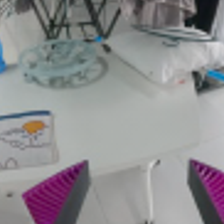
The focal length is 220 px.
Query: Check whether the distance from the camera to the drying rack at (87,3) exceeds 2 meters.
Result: Nope
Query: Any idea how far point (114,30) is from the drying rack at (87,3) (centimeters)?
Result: About 77.0 centimeters apart.
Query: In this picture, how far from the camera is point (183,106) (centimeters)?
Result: Approximately 68.8 centimeters.
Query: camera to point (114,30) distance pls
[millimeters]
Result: Approximately 2009 millimeters.
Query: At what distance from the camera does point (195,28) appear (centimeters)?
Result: Point (195,28) sits about 157.5 centimeters away.
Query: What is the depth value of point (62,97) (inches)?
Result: Depth: 27.7 inches.
